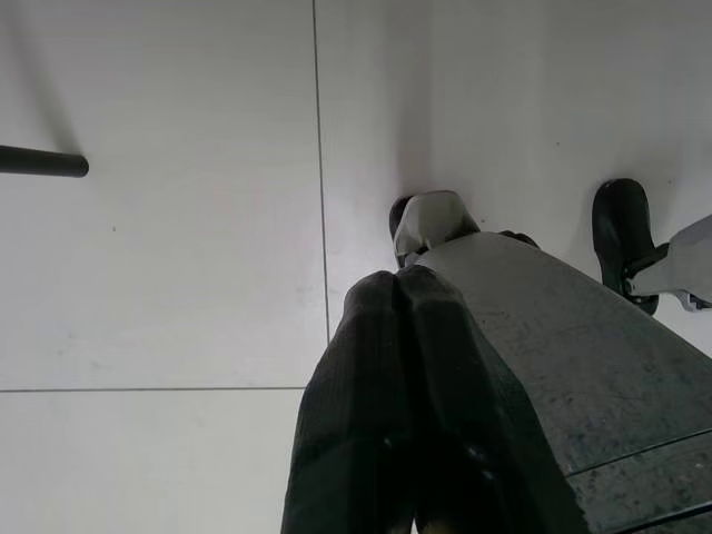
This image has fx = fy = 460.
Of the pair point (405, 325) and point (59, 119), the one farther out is point (59, 119).
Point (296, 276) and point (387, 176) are 19 cm apart.
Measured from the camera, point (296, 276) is 64 cm away.
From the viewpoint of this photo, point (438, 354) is 6 cm away.
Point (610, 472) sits 9 cm from the camera.
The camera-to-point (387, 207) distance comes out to 61 cm.
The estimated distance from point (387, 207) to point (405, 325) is 55 cm.
